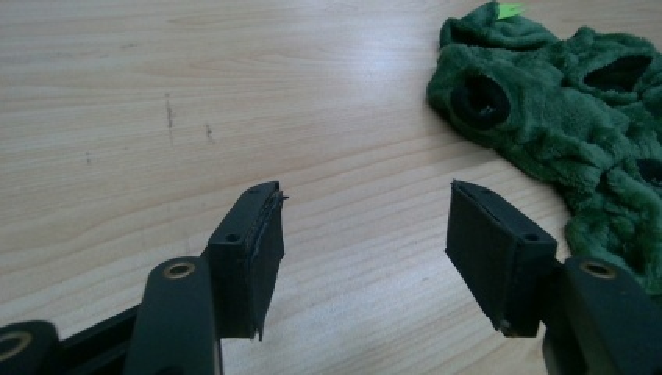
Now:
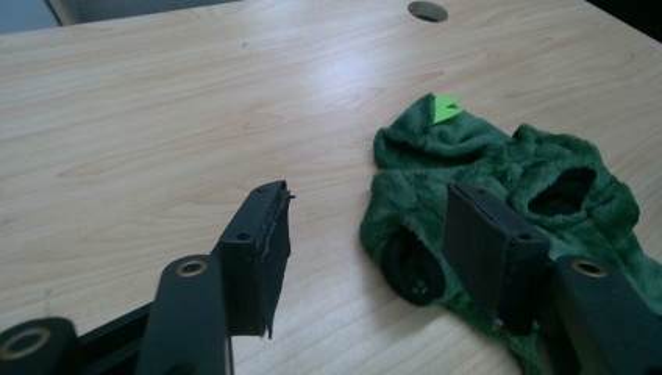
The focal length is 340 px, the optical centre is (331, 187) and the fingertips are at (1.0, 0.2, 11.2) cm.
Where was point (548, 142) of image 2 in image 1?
[606, 40]
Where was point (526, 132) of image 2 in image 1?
[586, 30]
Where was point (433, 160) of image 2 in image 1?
[495, 46]
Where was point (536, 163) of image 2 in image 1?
[592, 55]
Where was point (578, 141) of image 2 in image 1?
[635, 38]
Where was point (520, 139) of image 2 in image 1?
[580, 34]
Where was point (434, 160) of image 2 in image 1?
[497, 46]
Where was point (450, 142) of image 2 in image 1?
[511, 35]
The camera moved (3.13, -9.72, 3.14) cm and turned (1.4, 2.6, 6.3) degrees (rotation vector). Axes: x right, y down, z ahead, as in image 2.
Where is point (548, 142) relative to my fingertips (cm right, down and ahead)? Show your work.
In image 1: (606, 40)
Lens distortion: small
Corrected for the turn = (606, 40) rotated by (-1.4, -2.6, -6.3) degrees = (562, 27)
Shift in y = 27 - 142 = -115 px
Pixels from centre = 27 - 187 = -160 px
Depth = (focal length · move down - pixels from centre · move ahead) / shift = (340 · (-9.72) - (-160) · 3.14) / (-115) = (-3304.8 - (-502.4)) / (-115) = -2802.4 / (-115) = 24.4 cm
Right of the camera ≈ 15.8 cm
Down from the camera ≈ -3.2 cm
From the fingertips = (right, down, depth) - fingertips = (15.8, -3.2, 24.4) - (1.0, 0.2, 11.2) = (14.8, -3.4, 13.2) cm
Is that point where the fingertips would close? no
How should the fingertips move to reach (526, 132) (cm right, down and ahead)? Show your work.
In image 1: (586, 30)
Lens distortion: small
Corrected for the turn = (586, 30) rotated by (-1.4, -2.6, -6.3) degrees = (543, 20)
Shift in y = 20 - 132 = -112 px
Pixels from centre = 20 - 187 = -167 px
Depth = (focal length · move down - pixels from centre · move ahead) / shift = (340 · (-9.72) - (-167) · 3.14) / (-112) = (-3304.8 - (-524.38)) / (-112) = -2780.42 / (-112) = 24.8 cm
Right of the camera ≈ 14.4 cm
Down from the camera ≈ -4.1 cm
From the fingertips = (right, down, depth) - fingertips = (14.4, -4.1, 24.8) - (1.0, 0.2, 11.2) = (13.4, -4.3, 13.6) cm
Is that point where the fingertips would close? no
